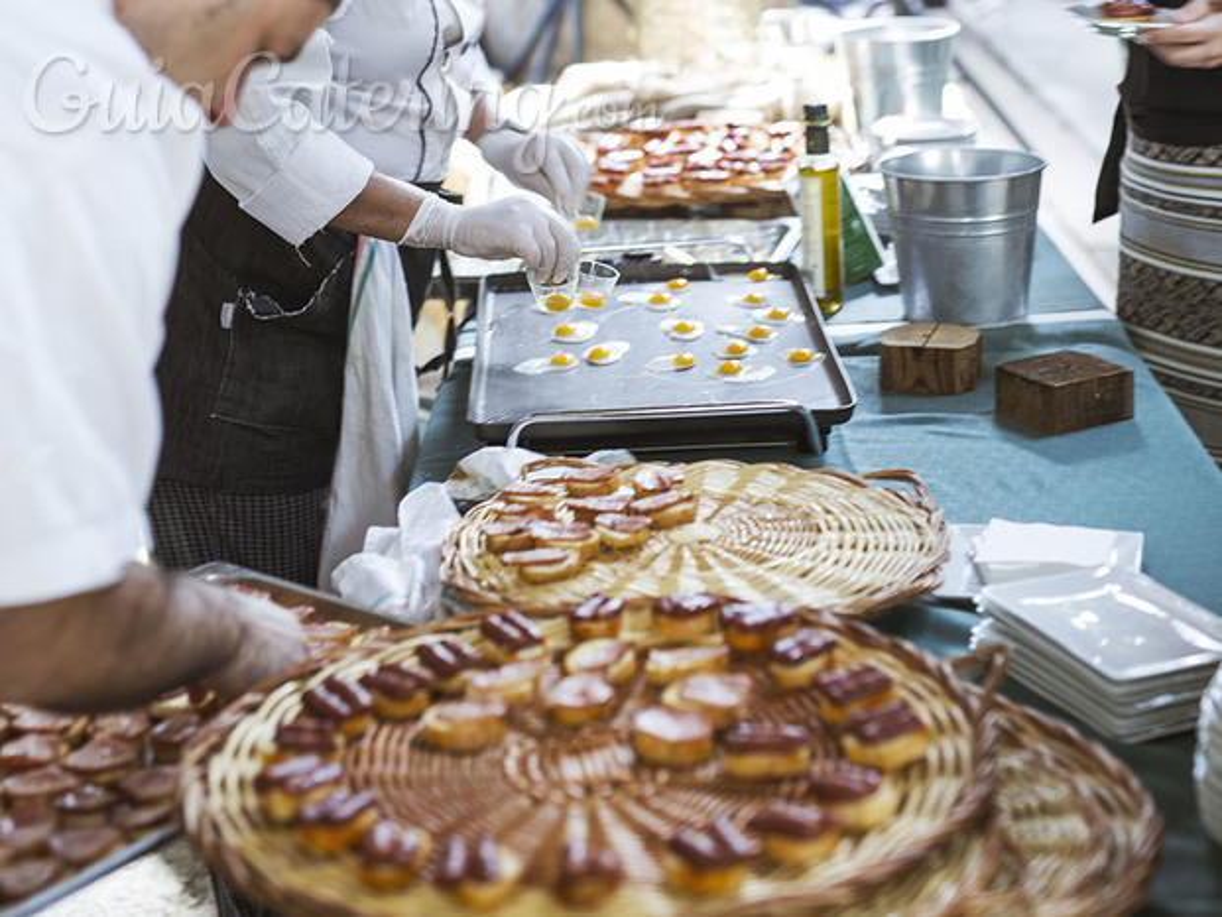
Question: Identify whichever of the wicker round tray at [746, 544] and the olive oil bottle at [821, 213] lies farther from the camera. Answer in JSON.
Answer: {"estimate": "olive oil bottle"}

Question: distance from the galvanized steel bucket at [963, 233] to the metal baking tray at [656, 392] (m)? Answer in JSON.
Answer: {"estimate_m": 0.43}

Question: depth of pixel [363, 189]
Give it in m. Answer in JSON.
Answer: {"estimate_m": 2.33}

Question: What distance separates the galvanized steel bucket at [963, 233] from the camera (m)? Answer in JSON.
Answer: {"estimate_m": 2.43}

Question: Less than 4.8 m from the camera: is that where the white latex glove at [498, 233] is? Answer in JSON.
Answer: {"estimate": true}

